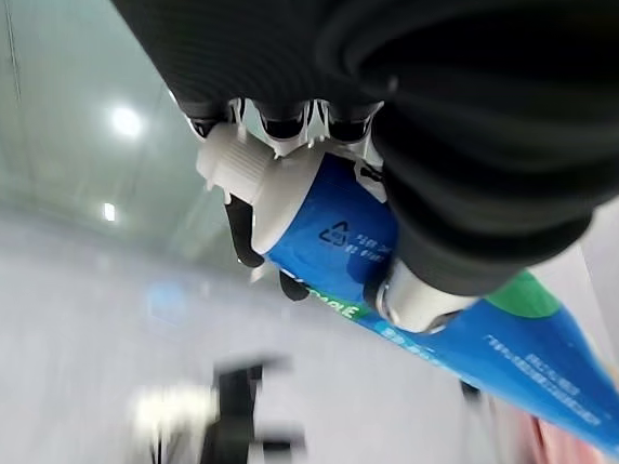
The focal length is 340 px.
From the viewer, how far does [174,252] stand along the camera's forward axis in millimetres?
461

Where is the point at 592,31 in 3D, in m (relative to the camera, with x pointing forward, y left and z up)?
(0.043, -0.036, 0.025)

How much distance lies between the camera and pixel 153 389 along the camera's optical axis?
0.380 meters

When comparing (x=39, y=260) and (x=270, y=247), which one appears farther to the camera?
(x=39, y=260)

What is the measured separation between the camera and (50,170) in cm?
41.8

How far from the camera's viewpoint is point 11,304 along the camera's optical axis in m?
0.349

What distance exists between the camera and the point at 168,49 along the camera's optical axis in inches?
2.92

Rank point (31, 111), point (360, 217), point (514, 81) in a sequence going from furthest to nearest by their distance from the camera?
point (31, 111), point (360, 217), point (514, 81)

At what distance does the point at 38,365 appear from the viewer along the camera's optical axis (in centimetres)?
33.8

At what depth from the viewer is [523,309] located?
0.119 metres

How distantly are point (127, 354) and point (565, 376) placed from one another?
40.6cm

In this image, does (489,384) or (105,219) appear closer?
(489,384)

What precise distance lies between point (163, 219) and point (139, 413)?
23.9 centimetres

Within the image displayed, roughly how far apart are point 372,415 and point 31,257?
19.60 inches

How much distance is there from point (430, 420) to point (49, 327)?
582 mm

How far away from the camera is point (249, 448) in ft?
1.081

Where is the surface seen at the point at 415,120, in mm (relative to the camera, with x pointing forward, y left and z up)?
(61, -19, 20)

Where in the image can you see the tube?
(512, 369)
